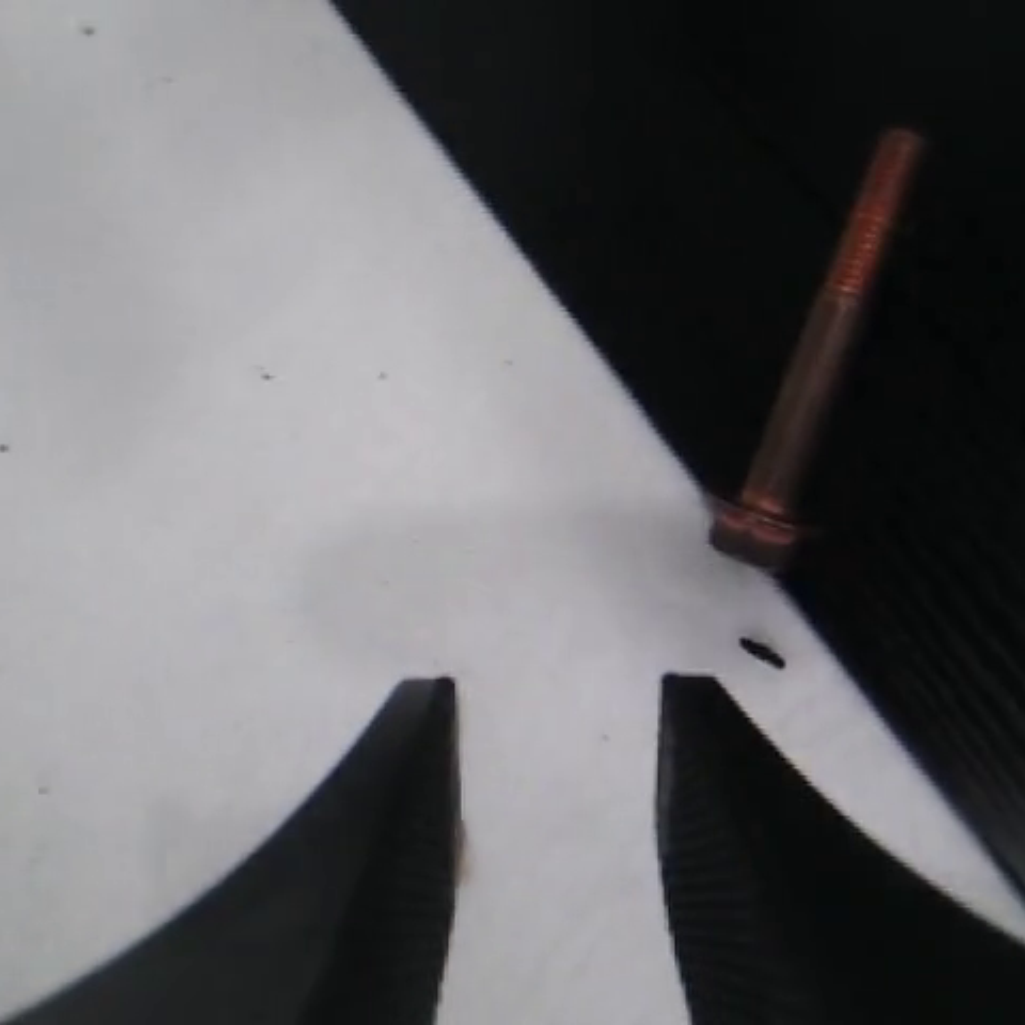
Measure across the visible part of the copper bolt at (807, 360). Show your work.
Real span ≈ 8.2 cm
Edge pixels: (743, 561), (878, 142)
Span in pixels = √((878 − 743)² + (561 − 142)²) = 440 px
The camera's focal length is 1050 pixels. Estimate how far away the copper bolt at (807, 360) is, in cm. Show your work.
Distance from the camera = focal length × real span ÷ span in pixels = 1050 × 8.2 ÷ 440 = 19.6 cm
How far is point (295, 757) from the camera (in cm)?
23.4
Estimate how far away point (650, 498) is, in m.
0.21
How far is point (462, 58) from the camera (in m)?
0.24
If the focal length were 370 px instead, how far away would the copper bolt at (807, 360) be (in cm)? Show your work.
Distance from the camera = focal length × real span ÷ span in pixels = 370 × 8.2 ÷ 440 = 6.9 cm
